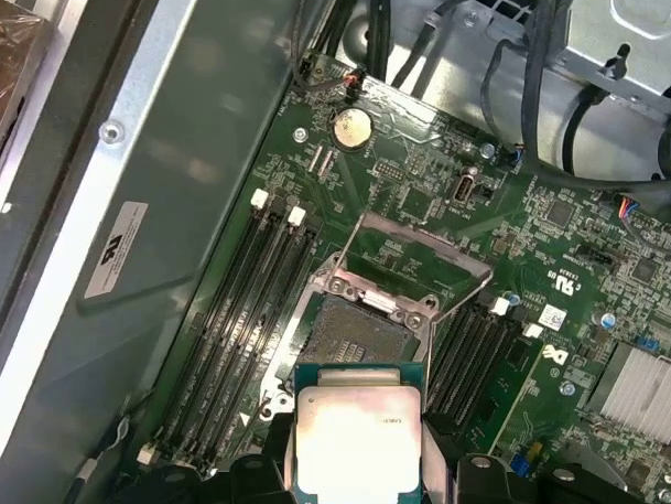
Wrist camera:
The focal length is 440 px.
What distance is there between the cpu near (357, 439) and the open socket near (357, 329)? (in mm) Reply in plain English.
Approximately 93 mm.
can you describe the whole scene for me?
a green circuit board sits inside a metal case, with memory slots on both sides of a socket whose metal frame is raised. a gripper at the bottom is holding a shiny processor close to the socket. black cables run along the top, and there's a silver finned heatsink on the right.
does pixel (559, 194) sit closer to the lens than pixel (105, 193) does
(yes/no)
no
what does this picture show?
a gripper holding a processor over a computer motherboard inside a metal case.
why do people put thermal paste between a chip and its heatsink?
it fills tiny air gaps so heat moves into the heatsink better.
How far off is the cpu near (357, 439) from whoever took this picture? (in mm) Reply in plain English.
I'd say 148 mm.
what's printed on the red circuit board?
the board is actually green
